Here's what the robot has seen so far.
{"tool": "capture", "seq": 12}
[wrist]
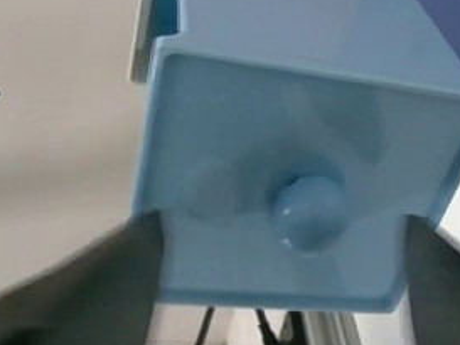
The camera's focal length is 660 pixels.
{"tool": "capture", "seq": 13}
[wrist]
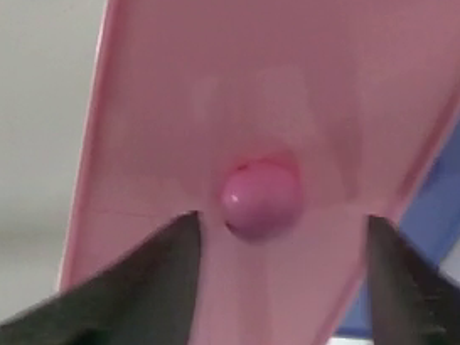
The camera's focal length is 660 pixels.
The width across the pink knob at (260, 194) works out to 19mm.
